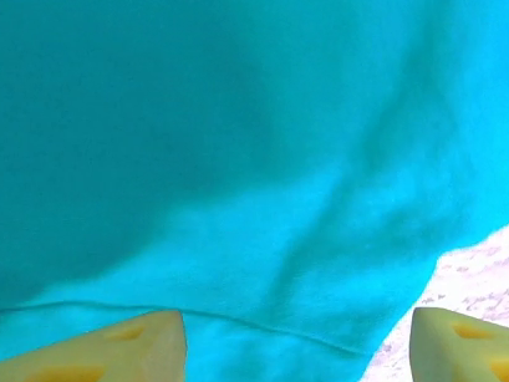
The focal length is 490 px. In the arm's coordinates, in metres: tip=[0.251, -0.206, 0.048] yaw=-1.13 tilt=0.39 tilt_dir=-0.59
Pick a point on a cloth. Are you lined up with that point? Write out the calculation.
Cloth: pixel (223, 88)
Where the gripper would land: (250, 258)
Gap right in the picture ~ -0.004 m
Gap up in the picture ~ 0.043 m
Picture right, in the arm's axes = (cos(yaw), sin(yaw)) = (cos(-1.13), sin(-1.13)) = (0.427, -0.904)
Picture up, in the arm's axes = (-sin(yaw), cos(yaw)) = (0.904, 0.427)
Move = gap right * picture right + gap up * picture up = -0.004 * (0.427, -0.904) + 0.043 * (0.904, 0.427) = (0.037, 0.022) m
Goal = tip + move = (0.251, -0.206) + (0.037, 0.022) = (0.288, -0.184) m
Length of the move = sqrt(0.037**2 + 0.022**2) = 0.043 m
Lined up (within 0.02 m)? 0.043 >= 0.02, so no
